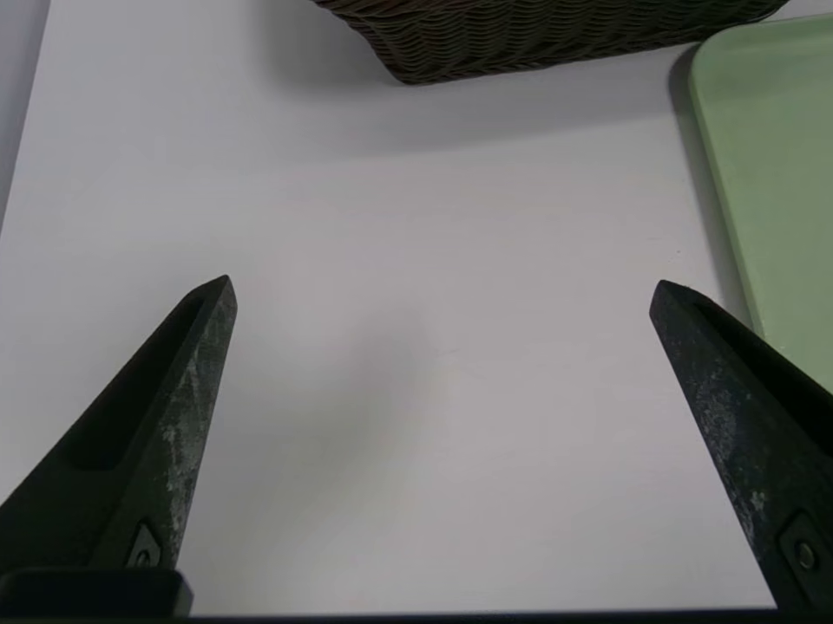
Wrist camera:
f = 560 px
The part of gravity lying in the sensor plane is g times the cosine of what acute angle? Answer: 69°.
